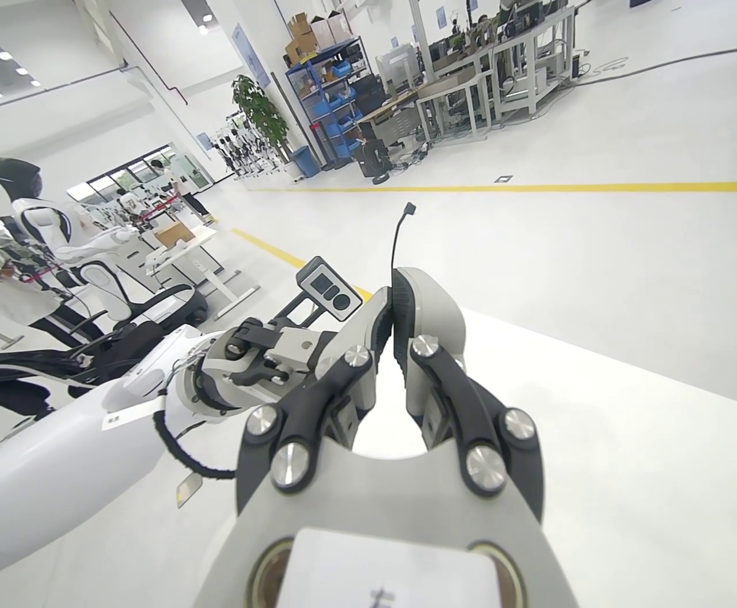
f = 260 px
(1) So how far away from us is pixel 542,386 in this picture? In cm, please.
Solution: 39.2cm
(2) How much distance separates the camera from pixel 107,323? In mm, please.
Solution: 2129mm
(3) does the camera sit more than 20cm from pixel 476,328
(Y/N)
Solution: Y
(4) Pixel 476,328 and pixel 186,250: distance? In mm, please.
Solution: 2444mm
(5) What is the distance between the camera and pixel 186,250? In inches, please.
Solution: 82.1in
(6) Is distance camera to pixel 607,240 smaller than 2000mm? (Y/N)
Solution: Y
